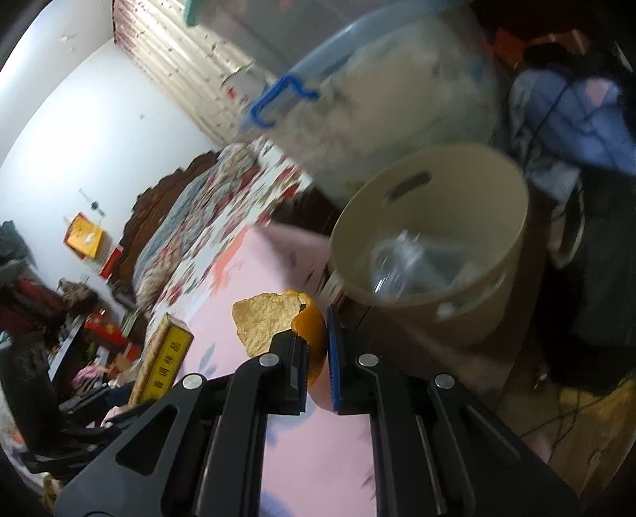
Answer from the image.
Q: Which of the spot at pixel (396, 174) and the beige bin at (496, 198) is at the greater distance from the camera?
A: the spot at pixel (396, 174)
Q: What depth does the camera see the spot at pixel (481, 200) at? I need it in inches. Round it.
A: 10 in
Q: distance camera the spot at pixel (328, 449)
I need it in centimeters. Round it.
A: 11 cm
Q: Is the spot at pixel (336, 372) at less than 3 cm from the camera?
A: no
